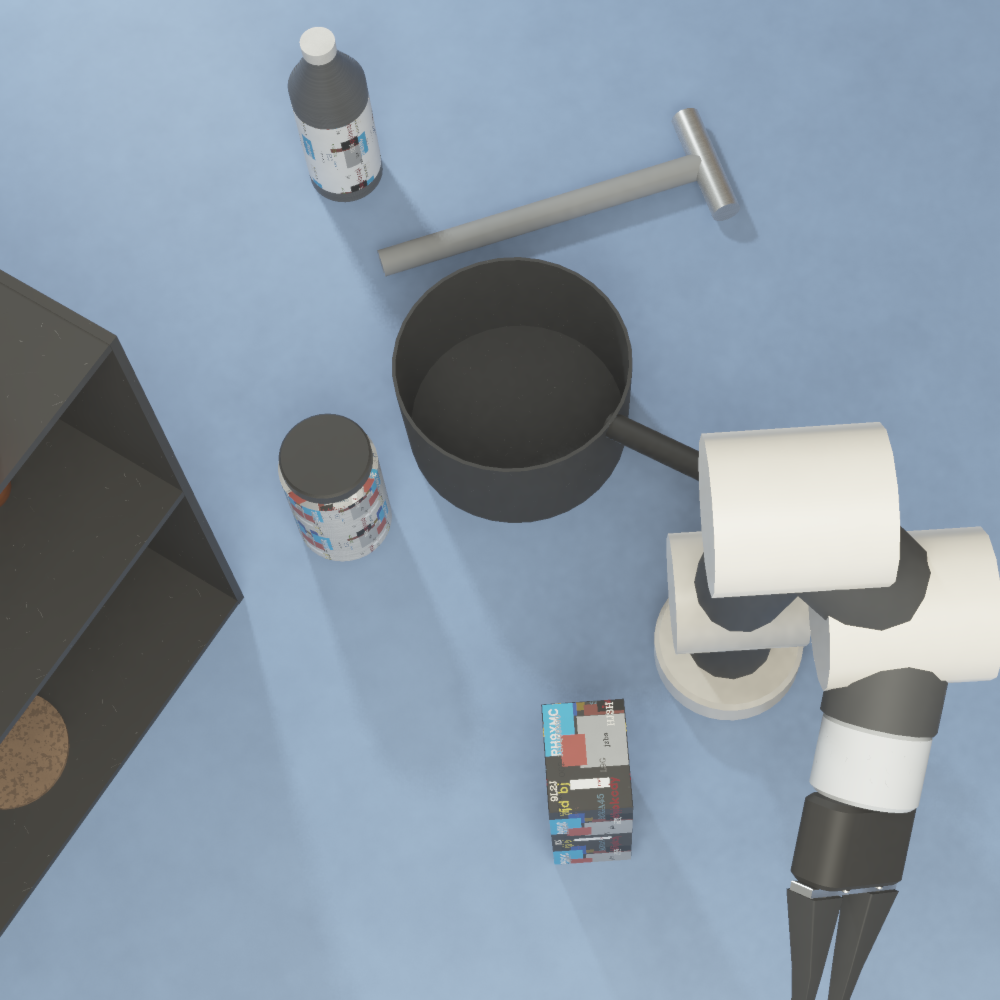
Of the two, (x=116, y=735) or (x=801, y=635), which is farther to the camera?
(x=116, y=735)

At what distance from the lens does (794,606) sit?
146.0 cm

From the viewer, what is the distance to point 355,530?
5.348 feet

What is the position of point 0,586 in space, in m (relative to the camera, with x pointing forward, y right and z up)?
(1.436, -0.365, -0.063)

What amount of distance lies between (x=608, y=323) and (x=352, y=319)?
0.252 meters

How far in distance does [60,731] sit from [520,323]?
0.536 metres

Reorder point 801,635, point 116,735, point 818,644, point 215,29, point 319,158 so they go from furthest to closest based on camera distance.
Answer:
point 215,29 → point 319,158 → point 116,735 → point 801,635 → point 818,644

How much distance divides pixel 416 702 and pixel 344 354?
13.20 inches

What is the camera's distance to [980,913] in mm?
1544

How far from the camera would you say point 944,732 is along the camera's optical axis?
160.3cm

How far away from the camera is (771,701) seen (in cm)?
159.6

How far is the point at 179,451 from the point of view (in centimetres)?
173.9

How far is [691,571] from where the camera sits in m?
1.465

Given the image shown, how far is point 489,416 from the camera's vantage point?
1.733 meters

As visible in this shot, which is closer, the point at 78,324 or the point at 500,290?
the point at 78,324

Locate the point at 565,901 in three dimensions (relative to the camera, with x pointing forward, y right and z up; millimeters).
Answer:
(1564, 52, -320)

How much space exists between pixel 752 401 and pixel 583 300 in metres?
0.178
